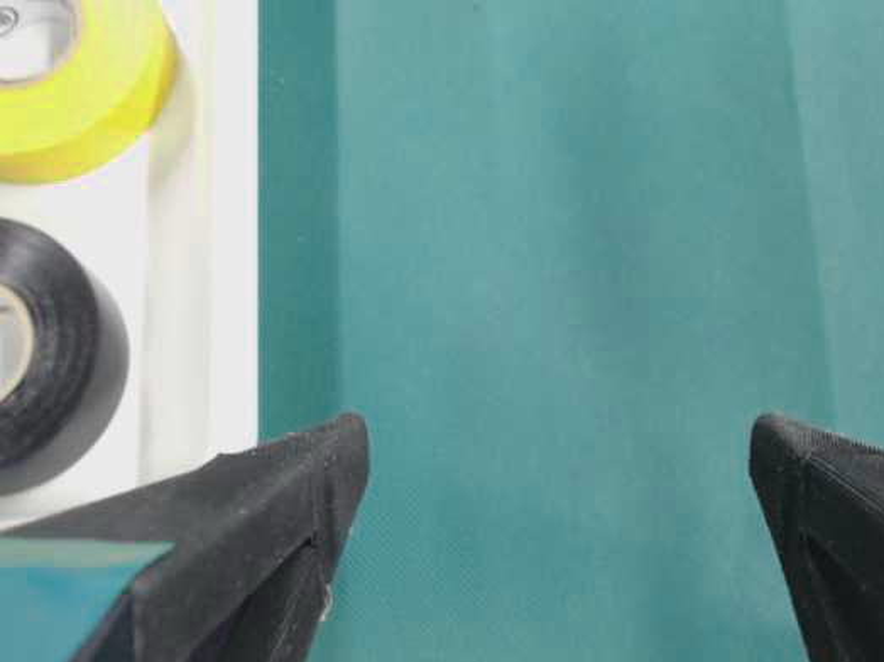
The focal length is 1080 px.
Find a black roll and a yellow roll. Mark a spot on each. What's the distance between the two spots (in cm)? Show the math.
Black roll: pixel (61, 406), depth ≈ 26.5 cm
Yellow roll: pixel (70, 119), depth ≈ 28.2 cm
Difference across the image ≈ 7.6 cm
Depth difference = 28.2 − 26.5 = 1.7 cm
Straight-line distance = √(difference across the image² + depth difference²) = √(7.6² + 1.7²) = 7.8 cm
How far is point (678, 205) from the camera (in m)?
0.295
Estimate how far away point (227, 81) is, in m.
0.264
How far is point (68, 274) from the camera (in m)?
0.273
